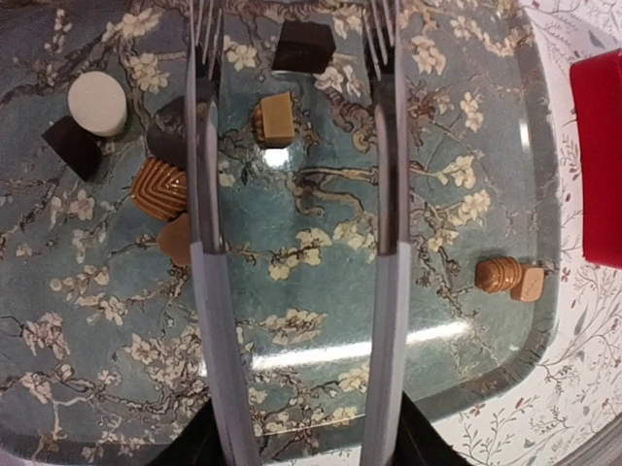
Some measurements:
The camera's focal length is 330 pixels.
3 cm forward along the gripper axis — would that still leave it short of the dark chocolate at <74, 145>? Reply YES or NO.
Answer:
YES
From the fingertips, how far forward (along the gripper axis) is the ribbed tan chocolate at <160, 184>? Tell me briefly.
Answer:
6.7 cm along the approach axis.
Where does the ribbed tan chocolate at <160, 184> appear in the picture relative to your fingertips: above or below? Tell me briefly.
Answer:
The ribbed tan chocolate at <160, 184> appears above the fingertips in the picture.
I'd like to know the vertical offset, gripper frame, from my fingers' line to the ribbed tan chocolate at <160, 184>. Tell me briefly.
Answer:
Approximately 4.6 cm up.
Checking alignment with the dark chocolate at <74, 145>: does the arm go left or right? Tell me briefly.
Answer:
I'm going with left.
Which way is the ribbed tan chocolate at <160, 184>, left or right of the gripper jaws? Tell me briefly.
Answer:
Left, judging by the image.
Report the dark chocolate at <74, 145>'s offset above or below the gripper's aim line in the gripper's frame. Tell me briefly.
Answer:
Move 6.9 cm up.
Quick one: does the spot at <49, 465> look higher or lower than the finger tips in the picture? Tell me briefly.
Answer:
In the picture, the spot at <49, 465> appears lower than the finger tips.
